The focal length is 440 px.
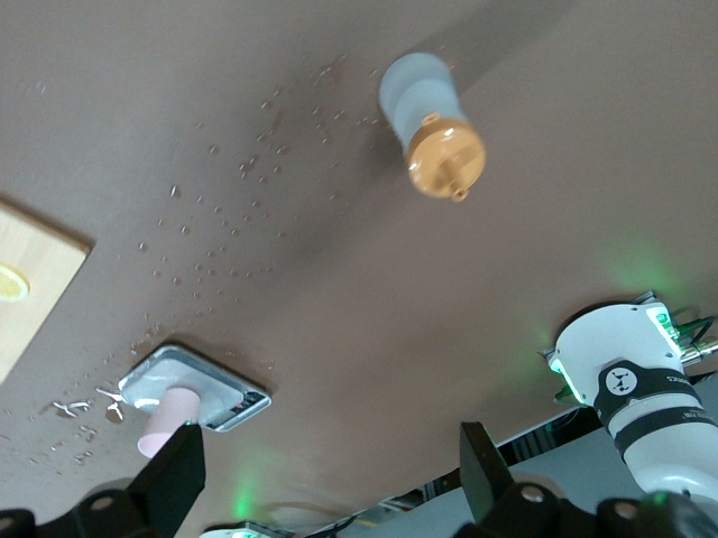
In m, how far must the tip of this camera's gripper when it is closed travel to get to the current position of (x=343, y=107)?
0.35

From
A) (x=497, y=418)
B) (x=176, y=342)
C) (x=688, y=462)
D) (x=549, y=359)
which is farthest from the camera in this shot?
(x=497, y=418)

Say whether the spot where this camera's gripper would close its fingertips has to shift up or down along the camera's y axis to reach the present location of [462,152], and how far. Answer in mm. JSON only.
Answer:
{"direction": "up", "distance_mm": 141}

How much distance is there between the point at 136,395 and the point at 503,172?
0.61 meters

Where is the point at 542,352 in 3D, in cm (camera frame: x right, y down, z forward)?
(29.5, 13.4, 70.7)

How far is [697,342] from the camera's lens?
0.65m

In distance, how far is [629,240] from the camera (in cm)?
56.1

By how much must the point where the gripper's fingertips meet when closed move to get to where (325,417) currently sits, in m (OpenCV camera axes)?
(-0.055, 0.211, 0.635)

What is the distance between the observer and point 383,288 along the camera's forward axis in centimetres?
59.5

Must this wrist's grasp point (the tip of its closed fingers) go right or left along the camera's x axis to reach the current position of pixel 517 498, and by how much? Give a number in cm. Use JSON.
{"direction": "right", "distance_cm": 4.8}

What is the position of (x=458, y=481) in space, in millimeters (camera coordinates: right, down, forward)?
(341, 746, 1526)

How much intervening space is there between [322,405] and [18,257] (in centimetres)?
49.8

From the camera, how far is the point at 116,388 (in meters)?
0.71

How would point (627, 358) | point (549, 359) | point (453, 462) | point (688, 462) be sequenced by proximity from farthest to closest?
point (453, 462), point (549, 359), point (627, 358), point (688, 462)

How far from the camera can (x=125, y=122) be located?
429mm

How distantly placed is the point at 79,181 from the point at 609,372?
2.261ft

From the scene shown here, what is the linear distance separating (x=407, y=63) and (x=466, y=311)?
359mm

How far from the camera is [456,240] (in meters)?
0.55

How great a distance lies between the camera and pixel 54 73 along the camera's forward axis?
1.297 feet

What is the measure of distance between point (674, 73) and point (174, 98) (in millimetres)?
491

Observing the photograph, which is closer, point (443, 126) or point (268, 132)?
point (443, 126)

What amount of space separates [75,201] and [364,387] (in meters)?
0.50

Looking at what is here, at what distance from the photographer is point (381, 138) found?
455mm

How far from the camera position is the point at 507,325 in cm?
65.9

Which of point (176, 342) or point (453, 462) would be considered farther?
point (453, 462)

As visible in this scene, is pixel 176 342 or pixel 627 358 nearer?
pixel 627 358

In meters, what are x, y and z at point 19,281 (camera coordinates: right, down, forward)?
(-0.420, 0.014, 0.528)
